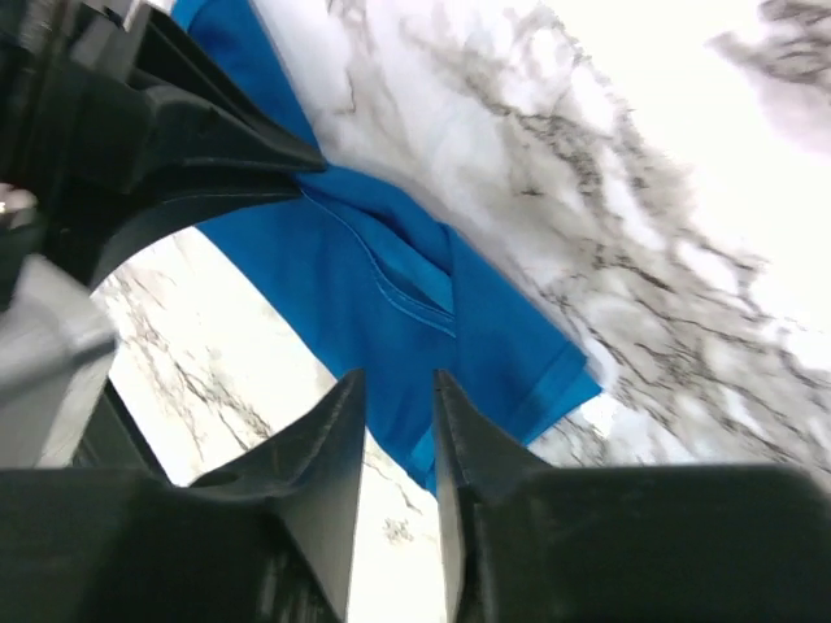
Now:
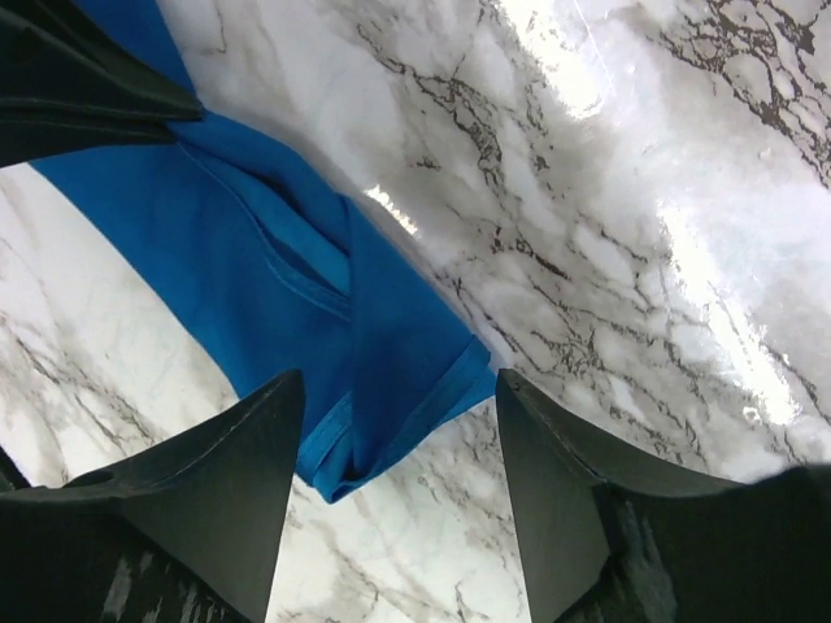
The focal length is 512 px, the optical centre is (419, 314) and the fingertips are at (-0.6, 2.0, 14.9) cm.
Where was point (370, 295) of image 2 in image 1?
[471, 311]
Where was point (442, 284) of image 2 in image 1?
[545, 301]
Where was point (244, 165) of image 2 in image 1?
[361, 205]
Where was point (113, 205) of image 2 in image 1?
[258, 245]
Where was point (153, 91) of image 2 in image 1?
[291, 148]
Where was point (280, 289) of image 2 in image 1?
[391, 310]
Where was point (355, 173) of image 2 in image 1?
[465, 204]
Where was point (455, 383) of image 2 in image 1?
[551, 387]
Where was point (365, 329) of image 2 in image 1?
[467, 341]
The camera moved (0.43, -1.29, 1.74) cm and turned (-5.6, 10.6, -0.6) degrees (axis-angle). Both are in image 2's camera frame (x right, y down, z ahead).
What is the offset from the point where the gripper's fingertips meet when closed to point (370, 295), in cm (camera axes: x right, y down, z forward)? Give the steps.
In image 1: (471, 311)
Lens distortion: small
Corrected for the turn = (471, 311) rotated by (5.6, -10.6, 0.6) degrees = (376, 261)
Shift in y = 261 - 295 = -34 px
Pixels from centre = 261 - 314 = -53 px
Depth = (focal length · move down - pixels from centre · move ahead) / shift = (512 · (-1.29) - (-53) · 1.74) / (-34) = (-660.48 - (-92.22)) / (-34) = -568.26 / (-34) = 16.7 cm
Right of the camera = (x - centre x) · depth / focal length = (370 - 419) · 16.7 / 512 = -1.6 cm
Down from the camera = (y - centre y) · depth / focal length = (295 - 314) · 16.7 / 512 = -0.6 cm
From the fingertips = (right, down, depth) - fingertips = (-1.6, -0.6, 16.7) - (-0.6, 2.0, 14.9) = (-1.0, -2.6, 1.8) cm
Is that point where the fingertips would close? no
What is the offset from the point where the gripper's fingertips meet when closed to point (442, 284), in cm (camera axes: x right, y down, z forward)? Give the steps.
In image 1: (545, 301)
Lens distortion: small
Corrected for the turn = (545, 301) rotated by (5.6, -10.6, 0.6) degrees = (449, 252)
Shift in y = 252 - 284 = -32 px
Pixels from centre = 252 - 314 = -62 px
Depth = (focal length · move down - pixels from centre · move ahead) / shift = (512 · (-1.29) - (-62) · 1.74) / (-32) = (-660.48 - (-107.88)) / (-32) = -552.6 / (-32) = 17.3 cm
Right of the camera = (x - centre x) · depth / focal length = (442 - 419) · 17.3 / 512 = 0.8 cm
Down from the camera = (y - centre y) · depth / focal length = (284 - 314) · 17.3 / 512 = -1.0 cm
From the fingertips = (right, down, depth) - fingertips = (0.8, -1.0, 17.3) - (-0.6, 2.0, 14.9) = (1.4, -3.0, 2.4) cm
Is that point where the fingertips would close? no
